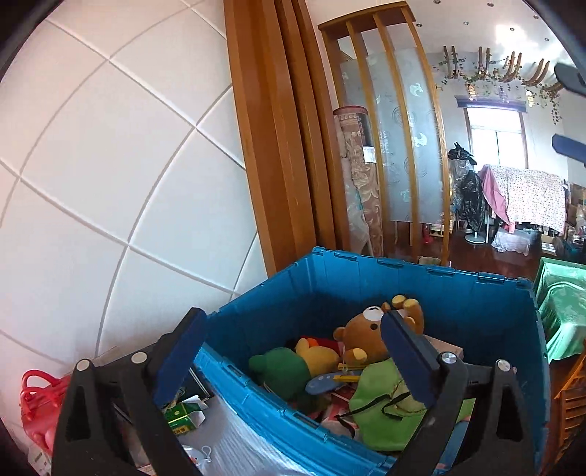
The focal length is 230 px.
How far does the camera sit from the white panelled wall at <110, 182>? 17.1 inches
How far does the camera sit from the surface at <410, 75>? 36.0 inches
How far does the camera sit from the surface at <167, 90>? 19.4 inches
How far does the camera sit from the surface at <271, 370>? 16.1 inches
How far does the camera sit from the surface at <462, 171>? 100.9 inches
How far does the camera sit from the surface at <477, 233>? 103.7 inches
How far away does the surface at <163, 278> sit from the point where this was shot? 23.2 inches
